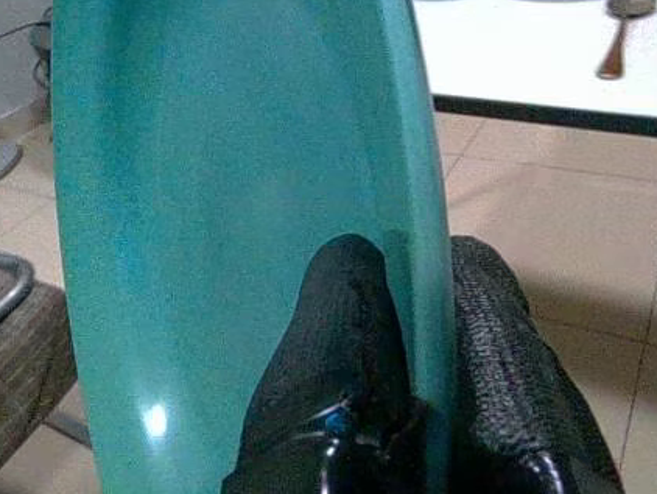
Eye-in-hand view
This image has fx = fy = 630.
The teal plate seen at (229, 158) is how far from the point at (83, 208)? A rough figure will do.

7 cm

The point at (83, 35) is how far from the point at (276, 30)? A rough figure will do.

8 cm

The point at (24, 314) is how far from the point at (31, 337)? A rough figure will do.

3 cm

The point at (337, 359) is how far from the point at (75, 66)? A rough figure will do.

15 cm

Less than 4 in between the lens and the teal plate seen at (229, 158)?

no

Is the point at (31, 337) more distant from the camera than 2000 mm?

no

